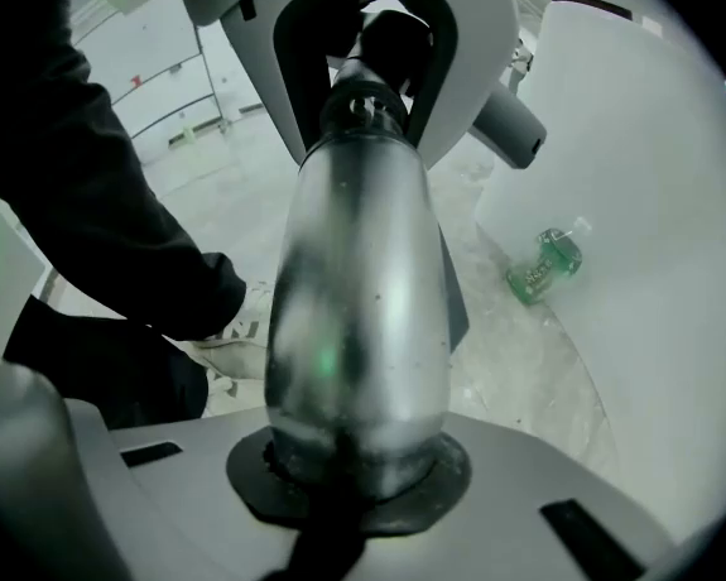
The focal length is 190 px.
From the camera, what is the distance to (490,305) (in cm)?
35.3

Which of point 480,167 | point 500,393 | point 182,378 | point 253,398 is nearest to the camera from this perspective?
point 182,378

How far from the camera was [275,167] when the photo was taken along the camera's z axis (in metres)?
0.659

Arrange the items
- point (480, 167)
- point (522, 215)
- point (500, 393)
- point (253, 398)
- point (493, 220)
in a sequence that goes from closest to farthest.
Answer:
1. point (253, 398)
2. point (500, 393)
3. point (522, 215)
4. point (493, 220)
5. point (480, 167)

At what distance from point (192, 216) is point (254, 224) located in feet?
0.996

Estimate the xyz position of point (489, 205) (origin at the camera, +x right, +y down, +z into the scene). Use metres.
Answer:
(0.339, -0.230, 0.446)

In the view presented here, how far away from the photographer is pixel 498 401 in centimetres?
25.7

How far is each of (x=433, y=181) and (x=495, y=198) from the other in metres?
0.256

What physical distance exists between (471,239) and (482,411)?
0.391 metres

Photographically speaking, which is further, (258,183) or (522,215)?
(258,183)

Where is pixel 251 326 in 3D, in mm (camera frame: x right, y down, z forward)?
(-160, 51, 249)

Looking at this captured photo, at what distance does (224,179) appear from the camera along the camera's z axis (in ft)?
2.065

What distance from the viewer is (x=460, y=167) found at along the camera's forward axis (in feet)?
2.327

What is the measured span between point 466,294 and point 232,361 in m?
0.457

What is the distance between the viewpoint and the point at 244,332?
248 millimetres

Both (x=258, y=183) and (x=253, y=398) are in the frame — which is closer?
(x=253, y=398)

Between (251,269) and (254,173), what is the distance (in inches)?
20.77

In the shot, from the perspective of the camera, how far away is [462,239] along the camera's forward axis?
45.1cm

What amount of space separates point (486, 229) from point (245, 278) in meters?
0.618

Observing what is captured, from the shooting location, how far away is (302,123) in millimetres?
75

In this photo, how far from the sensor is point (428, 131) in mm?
68

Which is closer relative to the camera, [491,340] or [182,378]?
[182,378]

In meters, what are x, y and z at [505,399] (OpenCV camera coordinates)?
(0.244, 0.182, 0.257)
